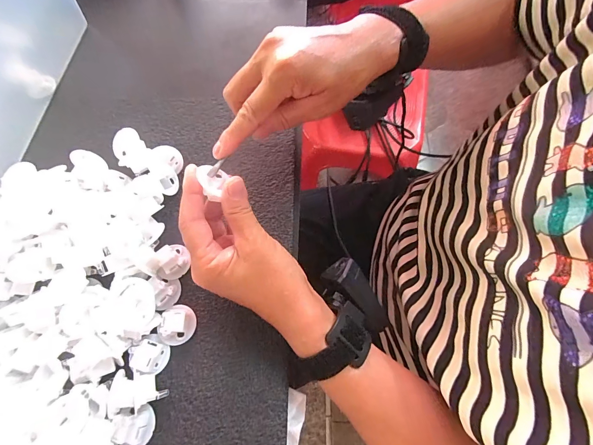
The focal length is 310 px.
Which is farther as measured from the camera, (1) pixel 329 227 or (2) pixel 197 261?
(1) pixel 329 227

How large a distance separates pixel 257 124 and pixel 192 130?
134mm

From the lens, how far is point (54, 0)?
0.374 metres

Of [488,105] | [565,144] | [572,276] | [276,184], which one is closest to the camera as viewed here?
[572,276]

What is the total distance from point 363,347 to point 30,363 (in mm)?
258

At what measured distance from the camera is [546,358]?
0.175m

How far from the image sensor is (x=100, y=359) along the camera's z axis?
24.4 centimetres

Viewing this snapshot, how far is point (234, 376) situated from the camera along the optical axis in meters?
0.258

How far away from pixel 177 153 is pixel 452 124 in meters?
1.156

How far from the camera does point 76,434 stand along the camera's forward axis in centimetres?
23.3

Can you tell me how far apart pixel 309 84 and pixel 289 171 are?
0.348 feet

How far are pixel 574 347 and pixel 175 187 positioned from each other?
0.324m

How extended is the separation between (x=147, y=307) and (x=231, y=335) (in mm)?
75

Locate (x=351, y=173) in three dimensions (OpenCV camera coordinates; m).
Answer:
(0.124, -0.112, 0.710)

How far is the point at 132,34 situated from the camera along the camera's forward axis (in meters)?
0.445

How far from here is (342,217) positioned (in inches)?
18.59

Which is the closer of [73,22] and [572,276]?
[572,276]

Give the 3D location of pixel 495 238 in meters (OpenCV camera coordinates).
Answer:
(0.147, 0.012, 0.232)

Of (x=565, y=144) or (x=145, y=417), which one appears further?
(x=145, y=417)

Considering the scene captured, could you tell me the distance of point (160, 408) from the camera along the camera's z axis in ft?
0.815

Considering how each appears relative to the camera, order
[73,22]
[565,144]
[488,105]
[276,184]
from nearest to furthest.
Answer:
[565,144] < [276,184] < [73,22] < [488,105]

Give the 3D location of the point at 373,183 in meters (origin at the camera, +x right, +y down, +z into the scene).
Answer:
(0.124, -0.063, 0.507)

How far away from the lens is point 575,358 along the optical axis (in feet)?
0.537
